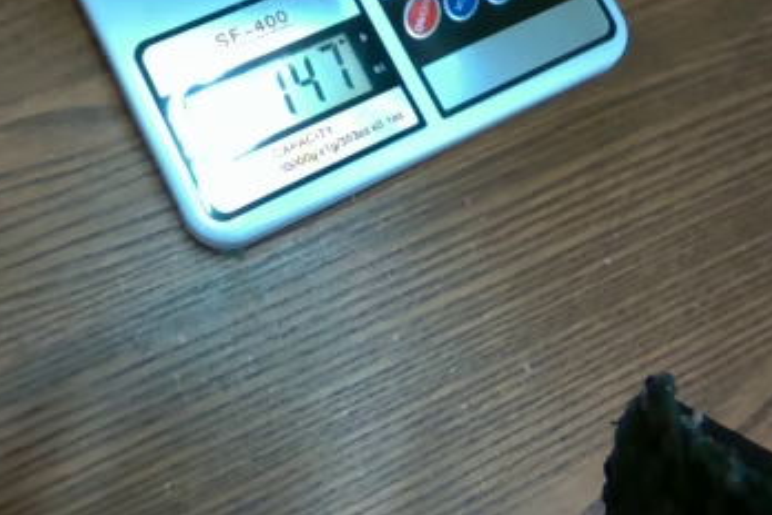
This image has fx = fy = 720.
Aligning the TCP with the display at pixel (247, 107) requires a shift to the left.
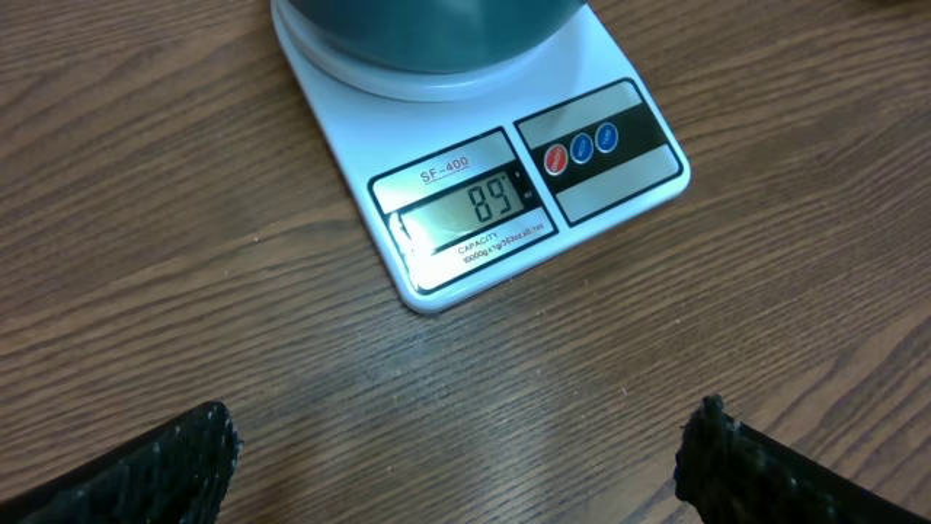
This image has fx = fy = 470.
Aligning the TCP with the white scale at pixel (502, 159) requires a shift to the right.
